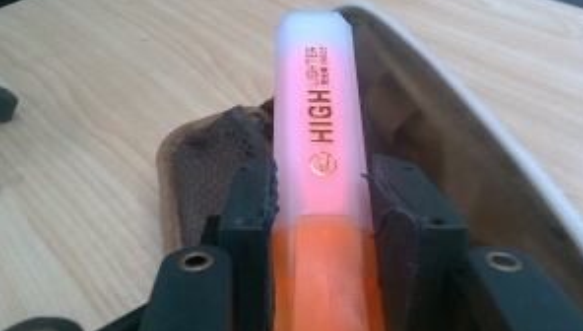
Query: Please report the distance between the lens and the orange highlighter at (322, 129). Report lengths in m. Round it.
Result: 0.11 metres
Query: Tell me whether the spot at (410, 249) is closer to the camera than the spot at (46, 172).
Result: yep
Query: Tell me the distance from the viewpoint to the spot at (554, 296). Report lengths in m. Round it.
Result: 0.06 metres
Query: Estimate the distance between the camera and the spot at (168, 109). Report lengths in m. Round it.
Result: 0.31 metres
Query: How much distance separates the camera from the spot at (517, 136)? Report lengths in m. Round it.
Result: 0.28 metres
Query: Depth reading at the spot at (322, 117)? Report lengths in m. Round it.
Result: 0.11 metres
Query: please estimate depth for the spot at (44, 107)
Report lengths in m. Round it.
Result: 0.32 metres
